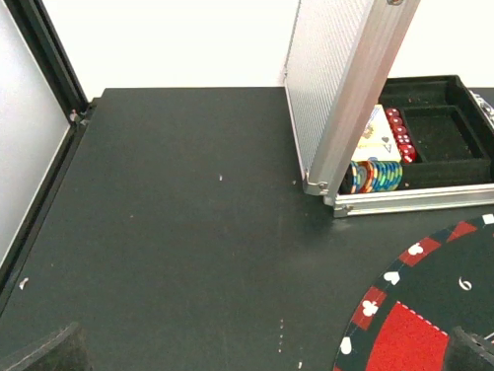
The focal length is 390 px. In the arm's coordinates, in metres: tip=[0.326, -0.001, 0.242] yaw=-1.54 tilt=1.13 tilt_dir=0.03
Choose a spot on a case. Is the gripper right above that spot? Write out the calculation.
Case: pixel (352, 23)
Spot straight below the gripper: below the picture
Offset right in the picture ≈ 0.058 m
Offset up in the picture ≈ 0.242 m
Picture right, in the arm's axes = (cos(yaw), sin(yaw)) = (cos(-1.54), sin(-1.54)) = (0.031, -1.000)
Picture up, in the arm's axes = (-sin(yaw), cos(yaw)) = (1.000, 0.031)
Move = offset right × picture right + offset up × picture up = 0.058 × (0.031, -1.000) + 0.242 × (1.000, 0.031) = (0.244, -0.050) m
New position = tip + move = (0.326, -0.001) + (0.244, -0.050) = (0.570, -0.051) m
Distance to move = √(0.244² + (-0.050)²) = 0.249 m
Lined up (within 0.02 m)? 0.249 ≥ 0.02, so no
